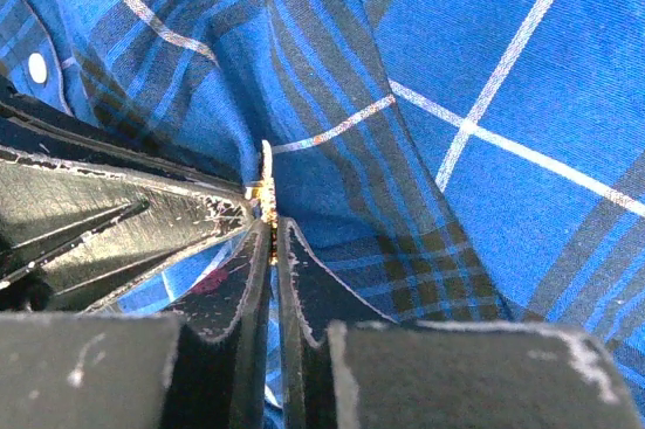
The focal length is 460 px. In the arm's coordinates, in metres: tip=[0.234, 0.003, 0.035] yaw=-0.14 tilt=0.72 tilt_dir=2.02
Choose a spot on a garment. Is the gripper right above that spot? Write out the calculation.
Garment: pixel (438, 45)
Spot straight below the gripper: (288, 213)
Error right in the picture: about 0.044 m
Error up in the picture: about 0.058 m
Picture right, in the arm's axes = (cos(yaw), sin(yaw)) = (cos(-0.14), sin(-0.14)) = (0.990, -0.140)
Picture up, in the arm's axes = (-sin(yaw), cos(yaw)) = (0.140, 0.990)
Move = error right * picture right + error up * picture up = 0.044 * (0.990, -0.140) + 0.058 * (0.140, 0.990) = (0.052, 0.051) m
New position = tip + move = (0.234, 0.003) + (0.052, 0.051) = (0.286, 0.054) m
Distance to move = sqrt(0.052^2 + 0.051^2) = 0.073 m
Lined up (within 0.02 m)? 0.073 >= 0.02, so no
